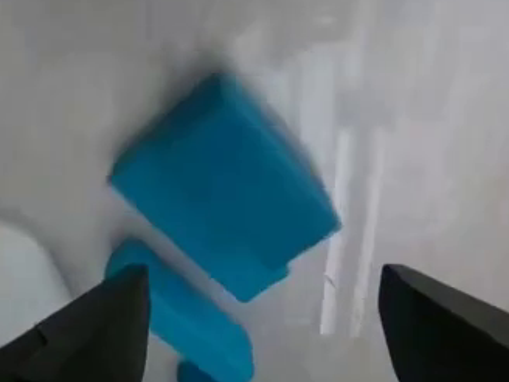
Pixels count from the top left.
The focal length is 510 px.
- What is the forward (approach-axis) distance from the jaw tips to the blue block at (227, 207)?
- 6.2 centimetres
